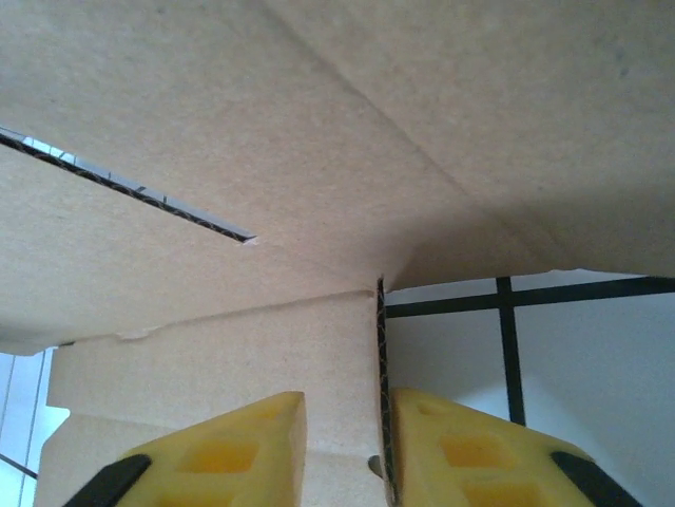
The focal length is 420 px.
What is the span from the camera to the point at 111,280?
0.143 meters

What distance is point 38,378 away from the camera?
0.359 metres

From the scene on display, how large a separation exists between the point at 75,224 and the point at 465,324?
104 millimetres

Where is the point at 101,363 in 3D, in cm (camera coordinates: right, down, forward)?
(-15.5, 7.0, 27.2)

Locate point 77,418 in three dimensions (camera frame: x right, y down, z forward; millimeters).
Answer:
(-179, 111, 284)

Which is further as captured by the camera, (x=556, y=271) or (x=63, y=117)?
(x=556, y=271)

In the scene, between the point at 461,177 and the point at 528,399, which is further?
the point at 528,399

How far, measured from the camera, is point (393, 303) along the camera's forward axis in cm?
13.3

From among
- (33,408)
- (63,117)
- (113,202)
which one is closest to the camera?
(63,117)

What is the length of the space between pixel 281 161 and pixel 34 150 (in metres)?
0.043

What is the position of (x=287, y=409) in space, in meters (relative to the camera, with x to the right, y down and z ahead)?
(-0.010, 0.029, 0.080)

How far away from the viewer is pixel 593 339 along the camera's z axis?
95 mm

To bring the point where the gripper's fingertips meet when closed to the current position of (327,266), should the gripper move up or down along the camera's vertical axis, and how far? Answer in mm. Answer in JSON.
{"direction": "up", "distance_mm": 32}

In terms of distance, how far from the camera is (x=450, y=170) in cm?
6.8

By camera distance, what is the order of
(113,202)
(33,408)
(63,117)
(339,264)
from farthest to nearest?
(33,408) > (339,264) > (113,202) > (63,117)

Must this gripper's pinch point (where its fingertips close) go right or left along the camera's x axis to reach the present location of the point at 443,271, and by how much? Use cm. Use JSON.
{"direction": "right", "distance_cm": 2.6}

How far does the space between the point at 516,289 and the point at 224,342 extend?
4.99 inches

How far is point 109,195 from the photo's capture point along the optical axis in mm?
86

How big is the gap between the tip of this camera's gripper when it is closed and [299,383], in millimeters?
63

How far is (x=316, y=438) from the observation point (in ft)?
0.468

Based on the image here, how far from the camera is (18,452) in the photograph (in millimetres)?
360

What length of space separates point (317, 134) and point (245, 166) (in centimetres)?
1.6

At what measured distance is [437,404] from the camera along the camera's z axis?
0.264ft

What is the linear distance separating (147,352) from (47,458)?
6.56 inches

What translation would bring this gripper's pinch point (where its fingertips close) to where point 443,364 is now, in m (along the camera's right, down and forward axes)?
(0.028, -0.004, 0.025)

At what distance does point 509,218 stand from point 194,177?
6.0 centimetres

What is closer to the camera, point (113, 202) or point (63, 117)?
point (63, 117)
